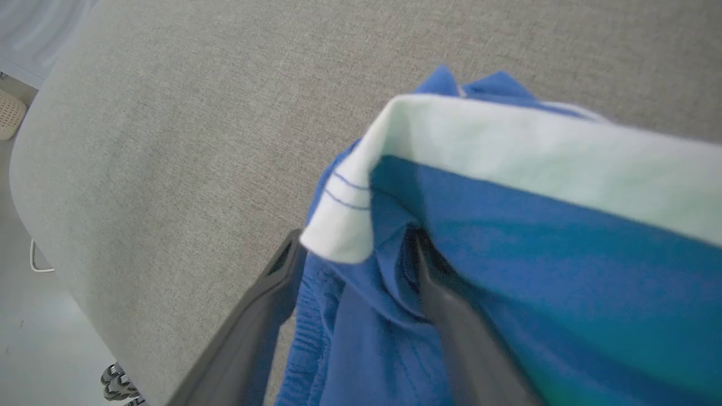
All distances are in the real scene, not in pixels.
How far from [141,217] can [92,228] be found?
65mm

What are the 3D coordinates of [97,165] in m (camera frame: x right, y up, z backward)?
(-0.213, 0.030, -0.224)

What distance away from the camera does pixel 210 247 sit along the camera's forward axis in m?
0.16

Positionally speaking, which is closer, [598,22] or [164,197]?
[598,22]

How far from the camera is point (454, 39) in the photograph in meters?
0.14

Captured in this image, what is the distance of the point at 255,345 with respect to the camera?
0.216 feet

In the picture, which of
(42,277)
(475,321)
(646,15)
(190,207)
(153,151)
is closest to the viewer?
(475,321)

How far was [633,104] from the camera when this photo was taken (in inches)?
4.29

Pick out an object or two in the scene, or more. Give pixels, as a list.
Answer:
- pale basket (8,113)

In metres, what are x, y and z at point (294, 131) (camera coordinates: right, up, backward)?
(-0.035, 0.039, -0.156)

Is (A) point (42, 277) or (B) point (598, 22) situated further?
(A) point (42, 277)

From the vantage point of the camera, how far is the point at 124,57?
25.1cm

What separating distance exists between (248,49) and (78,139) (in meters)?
0.20

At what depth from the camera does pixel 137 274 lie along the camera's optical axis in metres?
0.18

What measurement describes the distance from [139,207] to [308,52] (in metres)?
0.16

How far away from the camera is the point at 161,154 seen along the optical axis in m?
0.19

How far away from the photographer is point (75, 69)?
0.29 m

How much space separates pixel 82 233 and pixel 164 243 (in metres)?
0.11
